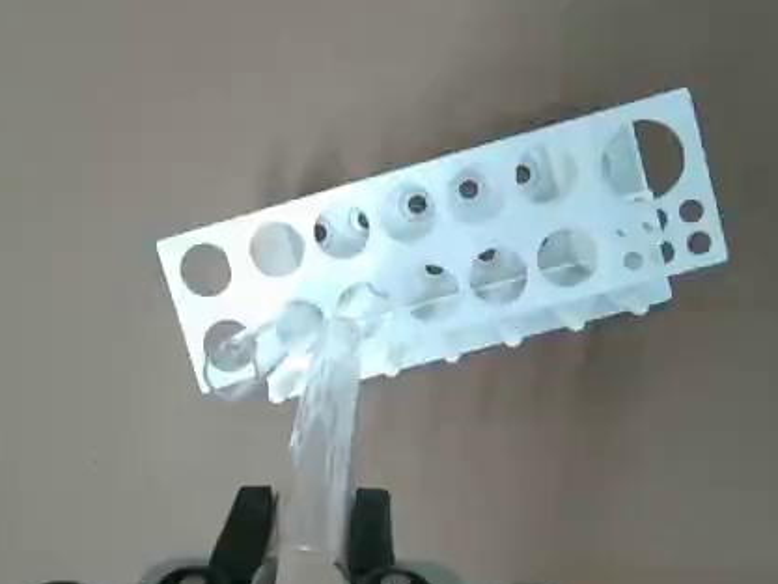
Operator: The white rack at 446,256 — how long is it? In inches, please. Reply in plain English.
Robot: At full length, the white rack at 446,256 measures close to 8.7in.
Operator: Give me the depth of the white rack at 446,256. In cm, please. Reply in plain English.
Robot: From where the picture was taken, the white rack at 446,256 is about 29.1cm away.
